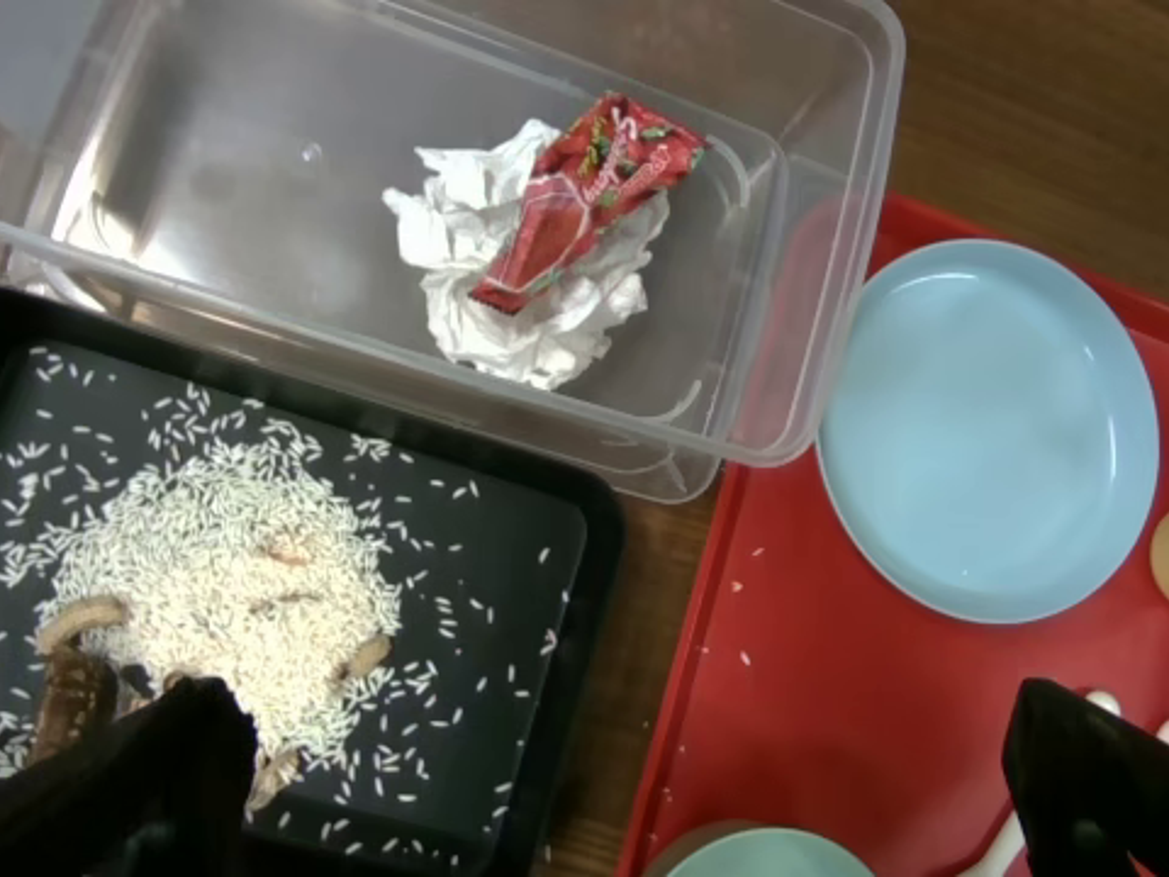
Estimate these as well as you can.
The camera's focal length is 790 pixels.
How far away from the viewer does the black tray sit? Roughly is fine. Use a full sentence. The camera depth at the black tray is 14 inches.
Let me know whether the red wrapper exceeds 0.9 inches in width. Yes
